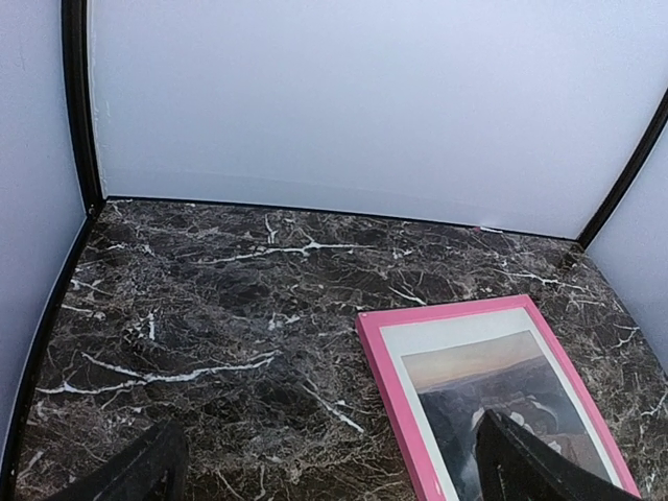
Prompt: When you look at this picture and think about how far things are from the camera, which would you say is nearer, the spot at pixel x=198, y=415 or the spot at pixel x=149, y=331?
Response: spot at pixel x=198, y=415

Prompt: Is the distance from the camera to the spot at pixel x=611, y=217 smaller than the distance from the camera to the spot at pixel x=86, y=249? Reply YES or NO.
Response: NO

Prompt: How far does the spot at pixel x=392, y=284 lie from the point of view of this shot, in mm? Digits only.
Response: 534

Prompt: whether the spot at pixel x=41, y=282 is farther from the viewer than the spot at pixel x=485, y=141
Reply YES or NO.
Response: NO

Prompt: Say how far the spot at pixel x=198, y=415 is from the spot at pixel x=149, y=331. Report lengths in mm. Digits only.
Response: 121

